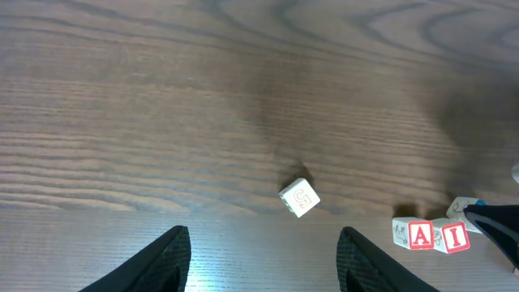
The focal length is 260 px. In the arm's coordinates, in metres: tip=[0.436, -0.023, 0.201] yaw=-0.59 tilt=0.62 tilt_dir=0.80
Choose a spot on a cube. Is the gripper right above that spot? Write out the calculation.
Cube: pixel (451, 236)
Going straight down, the gripper lands at: (237, 202)
Error right in the picture ~ 0.239 m
Error up in the picture ~ -0.035 m
Picture right, in the arm's axes = (cos(yaw), sin(yaw)) = (cos(-0.59), sin(-0.59)) = (0.831, -0.556)
Picture up, in the arm's axes = (-sin(yaw), cos(yaw)) = (0.556, 0.831)
Move = error right * picture right + error up * picture up = 0.239 * (0.831, -0.556) + (-0.035) * (0.556, 0.831) = (0.179, -0.162) m
New position = tip + move = (0.436, -0.023) + (0.179, -0.162) = (0.615, -0.185) m
Length of the move = sqrt(0.179**2 + (-0.162)**2) = 0.241 m
Lined up (within 0.02 m)? 0.241 >= 0.02, so no
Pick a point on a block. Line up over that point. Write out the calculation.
Block: pixel (300, 198)
Going straight down, the gripper lands at: (237, 202)
Error right in the picture ~ 0.065 m
Error up in the picture ~ 0.007 m
Picture right, in the arm's axes = (cos(yaw), sin(yaw)) = (cos(-0.59), sin(-0.59)) = (0.831, -0.556)
Picture up, in the arm's axes = (-sin(yaw), cos(yaw)) = (0.556, 0.831)
Move = error right * picture right + error up * picture up = 0.065 * (0.831, -0.556) + 0.007 * (0.556, 0.831) = (0.058, -0.030) m
New position = tip + move = (0.436, -0.023) + (0.058, -0.030) = (0.494, -0.053) m
Length of the move = sqrt(0.058**2 + (-0.030)**2) = 0.065 m
Already lined up (within 0.02 m)? 0.065 >= 0.02, so no
